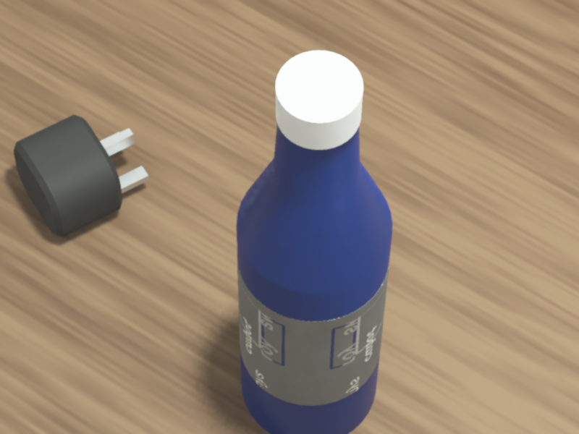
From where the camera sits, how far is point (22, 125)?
0.944m

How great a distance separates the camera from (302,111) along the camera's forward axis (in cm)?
67.1

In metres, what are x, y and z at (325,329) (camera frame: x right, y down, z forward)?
(0.014, 0.044, 0.767)

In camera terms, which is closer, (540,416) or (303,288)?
(303,288)

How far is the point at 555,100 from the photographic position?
3.129 feet

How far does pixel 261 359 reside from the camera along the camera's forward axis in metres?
0.806

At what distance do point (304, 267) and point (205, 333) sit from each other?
16.3cm

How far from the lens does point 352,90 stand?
676mm

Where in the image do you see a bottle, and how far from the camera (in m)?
[313,260], 0.731 m

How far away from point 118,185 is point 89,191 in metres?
0.015

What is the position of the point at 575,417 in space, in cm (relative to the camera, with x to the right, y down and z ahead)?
(12.6, 8.8, 86.7)

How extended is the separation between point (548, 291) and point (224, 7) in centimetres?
22.0

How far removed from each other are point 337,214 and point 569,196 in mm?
236

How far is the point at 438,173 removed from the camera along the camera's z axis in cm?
93.2

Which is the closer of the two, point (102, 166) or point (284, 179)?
point (284, 179)

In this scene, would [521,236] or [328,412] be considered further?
[521,236]

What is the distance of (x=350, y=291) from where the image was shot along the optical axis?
747mm

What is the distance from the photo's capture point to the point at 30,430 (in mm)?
862
